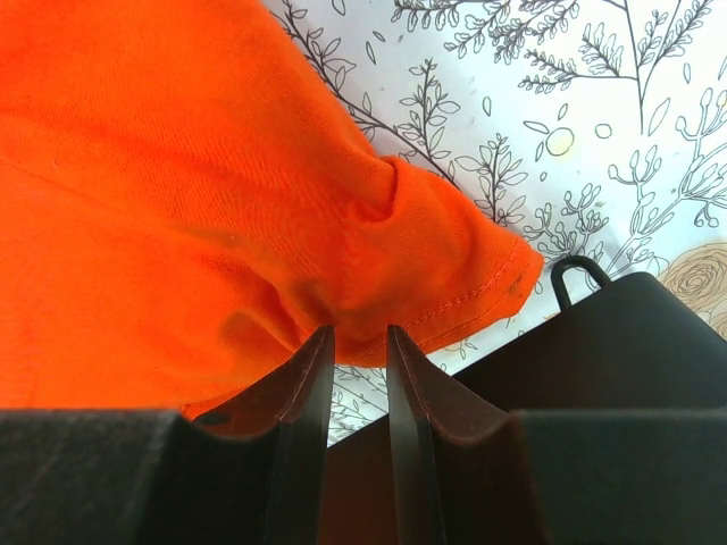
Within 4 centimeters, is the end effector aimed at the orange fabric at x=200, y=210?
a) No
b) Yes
a) No
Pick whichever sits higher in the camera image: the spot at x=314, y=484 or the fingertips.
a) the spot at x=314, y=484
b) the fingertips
b) the fingertips
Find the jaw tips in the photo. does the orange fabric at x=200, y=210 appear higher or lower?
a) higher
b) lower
a) higher
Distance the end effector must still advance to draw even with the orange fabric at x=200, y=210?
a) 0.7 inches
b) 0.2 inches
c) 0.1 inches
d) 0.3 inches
a) 0.7 inches
